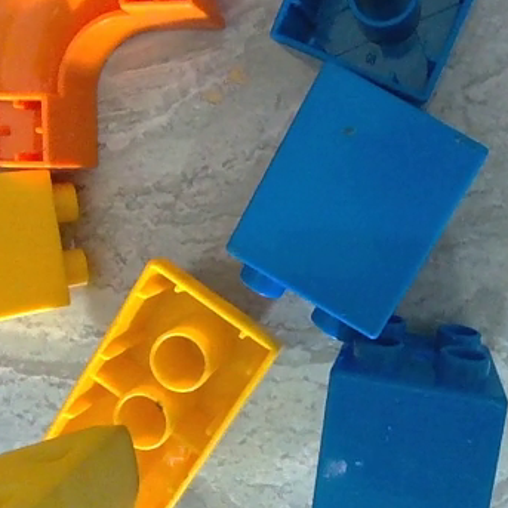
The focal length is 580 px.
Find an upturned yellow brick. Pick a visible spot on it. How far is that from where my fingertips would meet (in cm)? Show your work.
Where the fingertips would meet: pixel (343, 452), depth ≈ 9.3 cm
Upturned yellow brick: pixel (165, 396), depth ≈ 12.1 cm
Forward = object depth - fingertip depth = 12.1 - 9.3 = 2.8 cm
Right of the fingertips ≈ -3.7 cm
Down from the fingertips ≈ -0.1 cm
Distance = sqrt(forward^2 + right^2 + down^2) = sqrt(2.8^2 + (-3.7)^2 + (-0.1)^2) = 4.6 cm
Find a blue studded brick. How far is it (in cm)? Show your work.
Position in the image: (410, 468)
Edges: (323, 435), (497, 464)
Size in pixels = sqrt((497 - 323)^2 + (464 - 435)^2) = 176 px
Real size ≈ 3.1 cm
Distance = focal length * real size / size in pixels = 580 * 3.1 / 176 = 10.2 cm
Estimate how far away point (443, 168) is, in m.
0.096
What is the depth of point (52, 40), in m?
0.125
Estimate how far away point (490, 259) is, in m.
0.128
